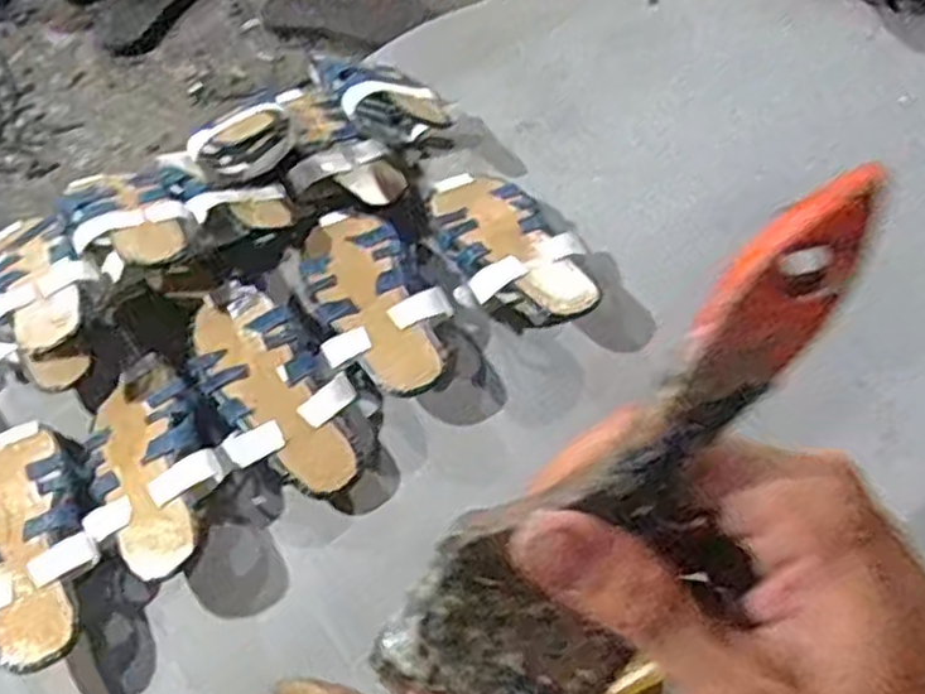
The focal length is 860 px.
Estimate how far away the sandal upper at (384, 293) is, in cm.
80.2
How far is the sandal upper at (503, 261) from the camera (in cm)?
81.5
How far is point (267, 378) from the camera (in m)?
0.747
